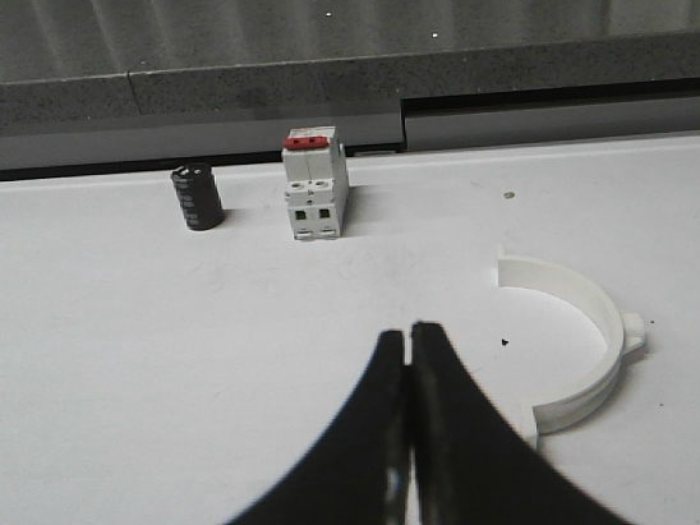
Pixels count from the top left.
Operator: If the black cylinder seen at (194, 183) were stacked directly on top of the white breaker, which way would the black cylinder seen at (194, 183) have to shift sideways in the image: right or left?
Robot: Right
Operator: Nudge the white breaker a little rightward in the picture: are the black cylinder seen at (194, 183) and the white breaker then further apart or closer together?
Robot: Further apart
